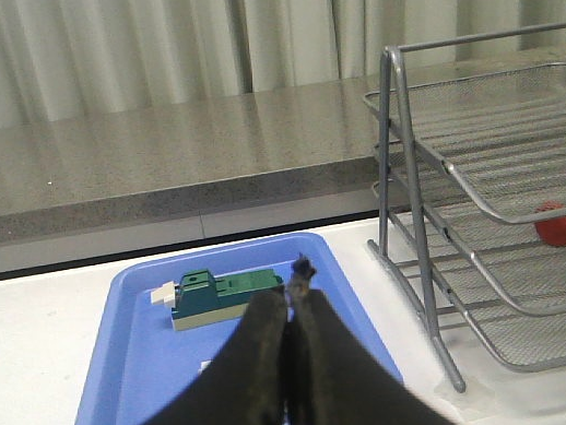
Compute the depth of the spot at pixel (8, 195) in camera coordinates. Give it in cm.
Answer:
78.3 centimeters.
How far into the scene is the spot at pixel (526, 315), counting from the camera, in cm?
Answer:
37.2 centimeters.
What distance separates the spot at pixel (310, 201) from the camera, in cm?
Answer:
75.4 centimeters.
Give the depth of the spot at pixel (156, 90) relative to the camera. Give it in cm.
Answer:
123.8 centimeters.
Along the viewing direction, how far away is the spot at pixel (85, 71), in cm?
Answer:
120.8 centimeters.
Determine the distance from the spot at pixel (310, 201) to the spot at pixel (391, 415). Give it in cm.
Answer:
68.7 centimeters.
